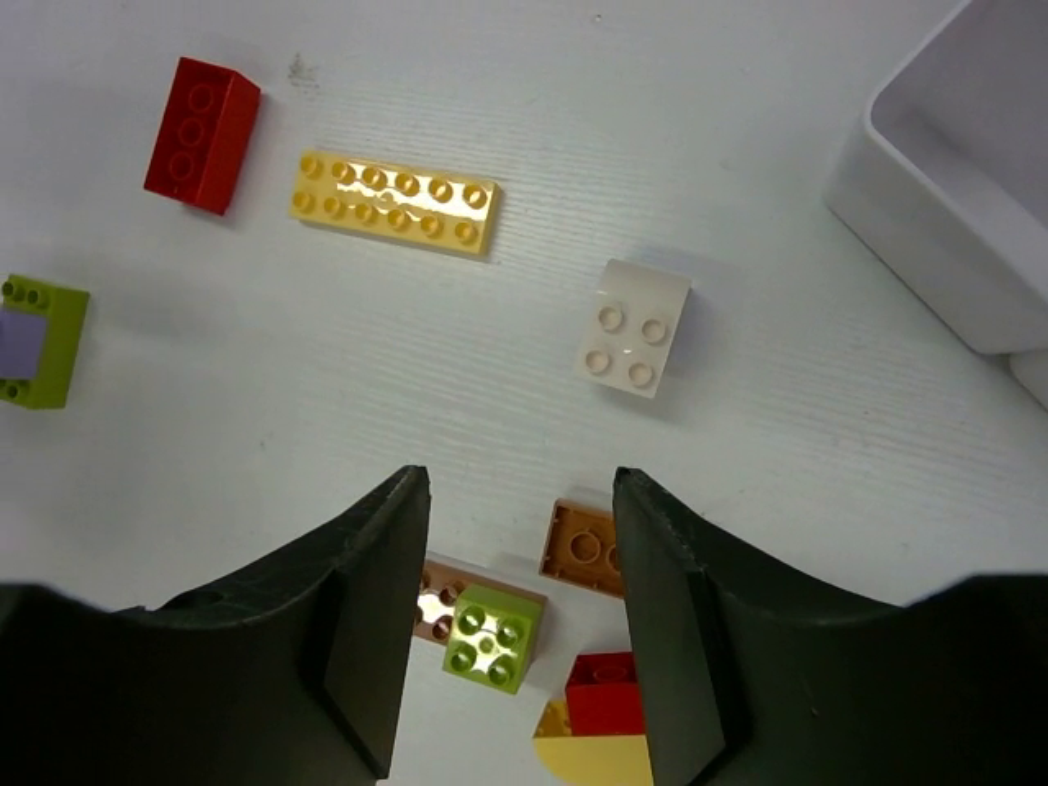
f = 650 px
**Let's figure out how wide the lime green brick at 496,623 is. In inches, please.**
~1.3 in.

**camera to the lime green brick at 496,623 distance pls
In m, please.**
~0.251 m.

